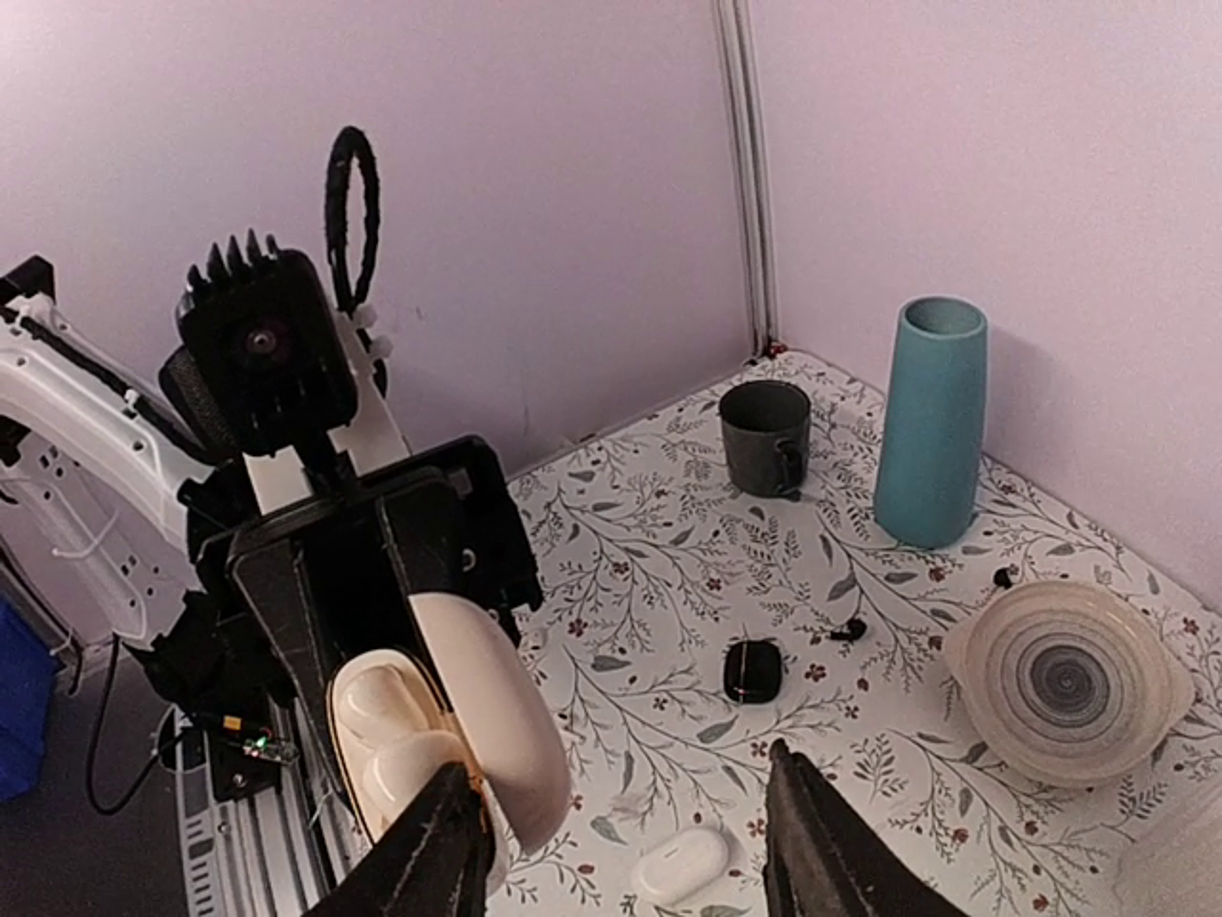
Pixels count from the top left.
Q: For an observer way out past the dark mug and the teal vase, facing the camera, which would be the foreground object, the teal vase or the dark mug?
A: the dark mug
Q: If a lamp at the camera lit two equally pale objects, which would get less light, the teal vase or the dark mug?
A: the dark mug
